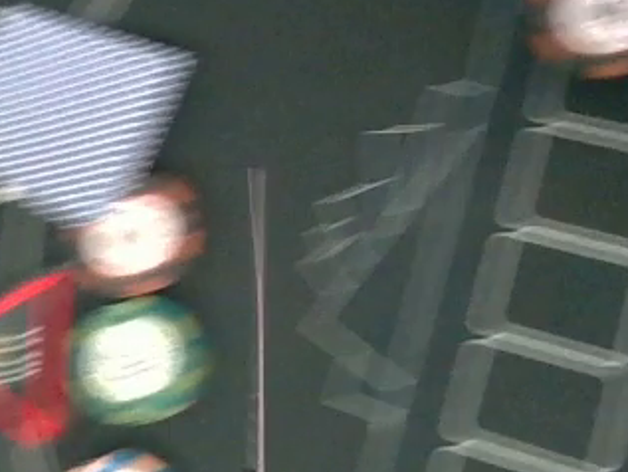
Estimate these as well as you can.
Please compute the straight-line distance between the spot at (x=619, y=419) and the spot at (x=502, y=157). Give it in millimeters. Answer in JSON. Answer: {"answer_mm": 90}
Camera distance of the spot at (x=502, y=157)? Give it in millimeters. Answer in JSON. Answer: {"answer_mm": 263}
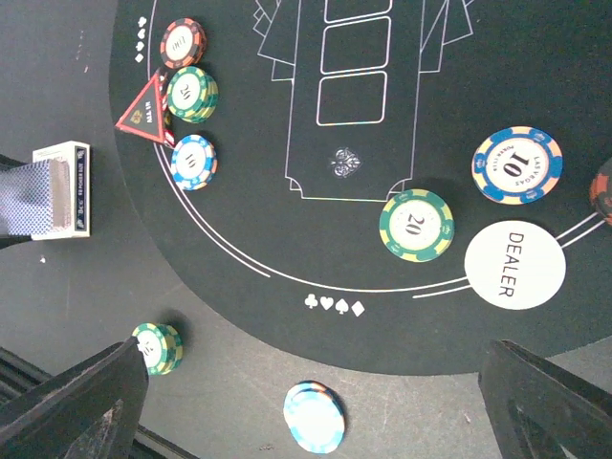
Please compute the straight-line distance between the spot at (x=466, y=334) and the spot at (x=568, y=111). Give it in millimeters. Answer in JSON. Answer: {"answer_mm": 130}
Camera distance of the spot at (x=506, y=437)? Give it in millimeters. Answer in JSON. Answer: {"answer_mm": 83}
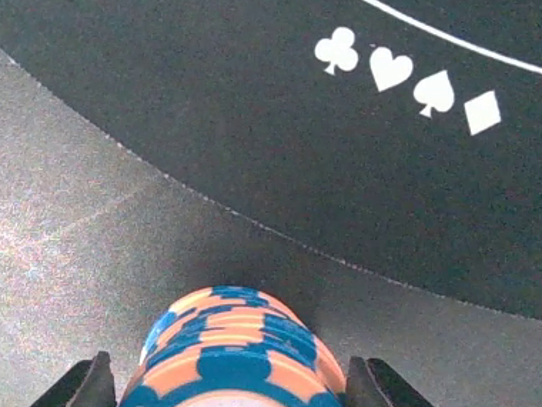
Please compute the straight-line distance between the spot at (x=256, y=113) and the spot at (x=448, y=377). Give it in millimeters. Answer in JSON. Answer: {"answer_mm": 74}
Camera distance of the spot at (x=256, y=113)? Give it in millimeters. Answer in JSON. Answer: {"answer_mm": 116}
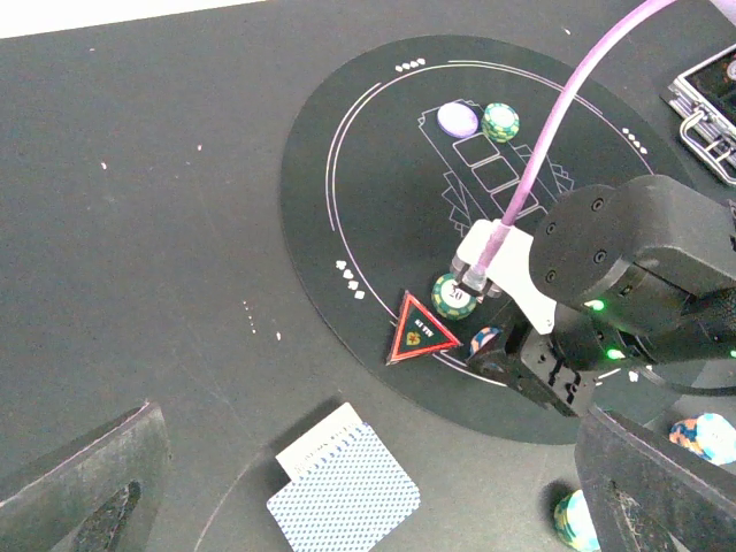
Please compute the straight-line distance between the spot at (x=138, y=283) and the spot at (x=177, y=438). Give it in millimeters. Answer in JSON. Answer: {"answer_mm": 131}
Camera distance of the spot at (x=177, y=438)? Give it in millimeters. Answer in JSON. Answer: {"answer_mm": 332}
